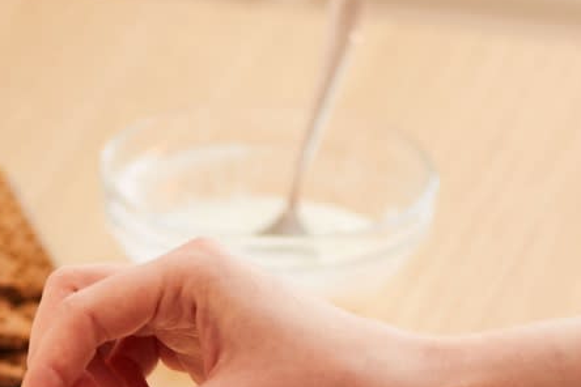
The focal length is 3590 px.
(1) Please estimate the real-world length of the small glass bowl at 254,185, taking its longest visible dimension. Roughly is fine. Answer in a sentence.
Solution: At full length, the small glass bowl at 254,185 measures close to 13 centimeters.
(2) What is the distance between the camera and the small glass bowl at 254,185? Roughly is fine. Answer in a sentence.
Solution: In this image, the depth of the small glass bowl at 254,185 is roughly 143 centimeters.
